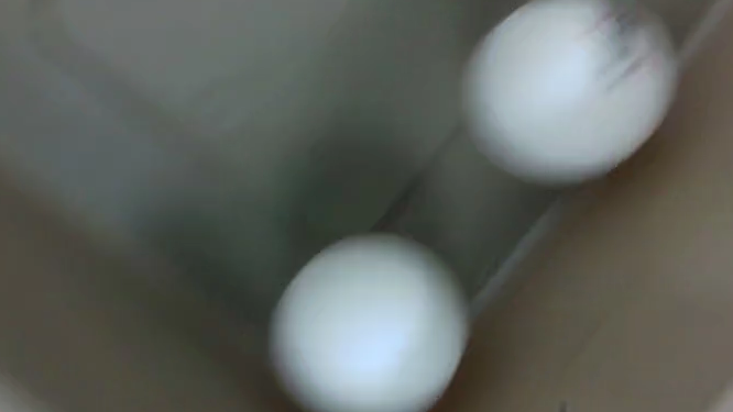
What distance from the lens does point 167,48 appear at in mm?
239

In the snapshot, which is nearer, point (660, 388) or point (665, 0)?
point (660, 388)

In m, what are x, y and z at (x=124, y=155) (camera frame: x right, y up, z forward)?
(-0.059, 0.012, 0.239)

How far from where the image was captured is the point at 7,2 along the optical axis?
0.769 ft

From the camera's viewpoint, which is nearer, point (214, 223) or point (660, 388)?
point (660, 388)

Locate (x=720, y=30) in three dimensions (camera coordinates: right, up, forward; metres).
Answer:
(0.084, 0.042, 0.249)

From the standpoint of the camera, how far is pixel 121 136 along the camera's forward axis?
0.24 m

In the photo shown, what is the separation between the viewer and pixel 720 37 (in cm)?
24.8

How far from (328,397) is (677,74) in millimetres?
115

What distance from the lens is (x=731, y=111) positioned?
0.22m

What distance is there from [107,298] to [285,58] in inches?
2.85

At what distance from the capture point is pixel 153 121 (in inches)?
9.41

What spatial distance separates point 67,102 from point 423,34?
8.8 centimetres

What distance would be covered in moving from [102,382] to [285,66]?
0.312 ft

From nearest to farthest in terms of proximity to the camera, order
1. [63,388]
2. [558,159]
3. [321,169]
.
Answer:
[63,388] < [558,159] < [321,169]

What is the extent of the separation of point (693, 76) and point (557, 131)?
0.05m

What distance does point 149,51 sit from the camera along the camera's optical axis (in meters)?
0.24

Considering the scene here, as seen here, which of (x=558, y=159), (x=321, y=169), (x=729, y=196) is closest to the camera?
(x=729, y=196)

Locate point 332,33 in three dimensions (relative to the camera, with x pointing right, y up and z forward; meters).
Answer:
(-0.008, 0.042, 0.242)

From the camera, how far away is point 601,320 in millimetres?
206

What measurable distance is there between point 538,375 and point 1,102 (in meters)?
0.14

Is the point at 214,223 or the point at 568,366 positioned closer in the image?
the point at 568,366

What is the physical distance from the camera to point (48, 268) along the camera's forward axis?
21.2 centimetres
